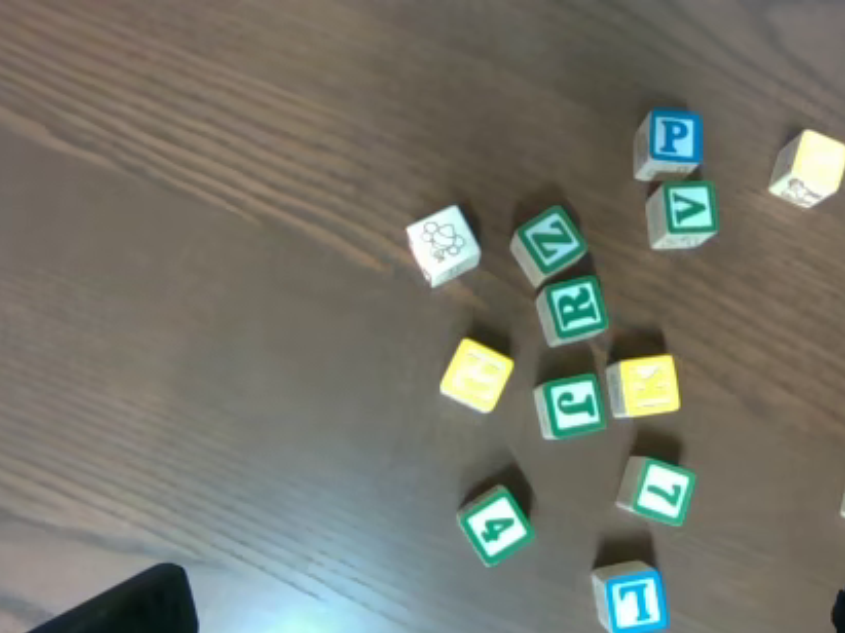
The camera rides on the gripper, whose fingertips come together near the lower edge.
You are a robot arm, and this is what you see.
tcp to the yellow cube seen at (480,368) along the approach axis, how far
Roughly 24.4 cm ahead of the tips.
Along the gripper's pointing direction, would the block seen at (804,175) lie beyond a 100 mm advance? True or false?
true
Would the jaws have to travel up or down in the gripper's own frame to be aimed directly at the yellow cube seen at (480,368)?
You'd move down.
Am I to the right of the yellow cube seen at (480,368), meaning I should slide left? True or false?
true
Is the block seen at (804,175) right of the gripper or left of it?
Right for the block seen at (804,175).
